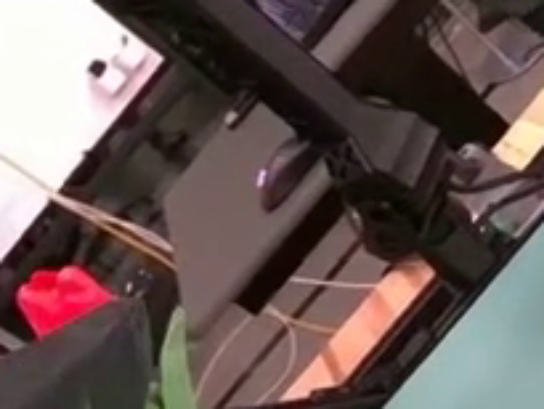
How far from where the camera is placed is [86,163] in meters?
3.345

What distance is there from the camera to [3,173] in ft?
10.719

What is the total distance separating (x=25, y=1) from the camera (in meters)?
3.168

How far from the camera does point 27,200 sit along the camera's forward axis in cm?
330.8

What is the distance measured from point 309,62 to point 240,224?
0.537 m

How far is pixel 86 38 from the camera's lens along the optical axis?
10.595 ft

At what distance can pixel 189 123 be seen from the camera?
3392 mm

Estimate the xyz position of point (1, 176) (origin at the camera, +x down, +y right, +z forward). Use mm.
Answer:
(-104, -967, 3266)

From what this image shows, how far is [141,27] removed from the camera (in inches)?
23.03

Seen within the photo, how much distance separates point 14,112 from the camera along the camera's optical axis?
323.1cm

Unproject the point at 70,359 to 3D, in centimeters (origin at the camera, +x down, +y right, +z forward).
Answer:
(1.5, -1.9, 8.7)

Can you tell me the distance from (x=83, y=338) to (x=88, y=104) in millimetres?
3262

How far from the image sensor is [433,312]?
0.726 m

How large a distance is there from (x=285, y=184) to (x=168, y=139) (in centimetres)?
239.1

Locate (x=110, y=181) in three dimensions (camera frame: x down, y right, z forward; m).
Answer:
(-0.088, -0.602, 3.382)
